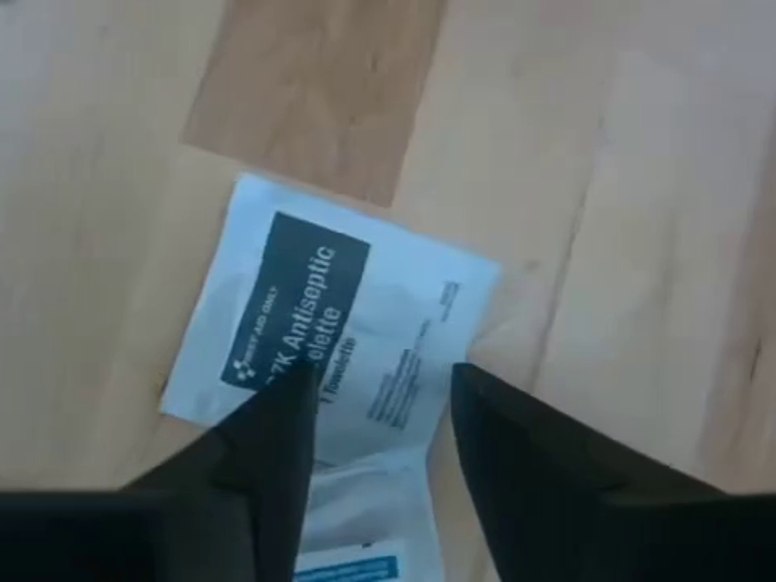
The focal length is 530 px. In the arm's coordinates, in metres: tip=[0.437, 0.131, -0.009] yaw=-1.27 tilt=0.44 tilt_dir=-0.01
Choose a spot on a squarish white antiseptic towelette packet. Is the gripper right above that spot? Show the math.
Squarish white antiseptic towelette packet: pixel (330, 337)
Going straight down, the gripper lands at: (385, 382)
Offset right in the picture ~ -0.012 m
Offset up in the picture ~ 0.009 m
Picture right, in the arm's axes = (cos(yaw), sin(yaw)) = (cos(-1.27), sin(-1.27)) = (0.296, -0.955)
Picture up, in the arm's axes = (-sin(yaw), cos(yaw)) = (0.955, 0.296)
Move = offset right * picture right + offset up * picture up = -0.012 * (0.296, -0.955) + 0.009 * (0.955, 0.296) = (0.005, 0.014) m
New position = tip + move = (0.437, 0.131) + (0.005, 0.014) = (0.442, 0.145) m
Length of the move = sqrt(0.005**2 + 0.014**2) = 0.015 m
Lined up (within 0.02 m)? 0.015 < 0.02, so yes
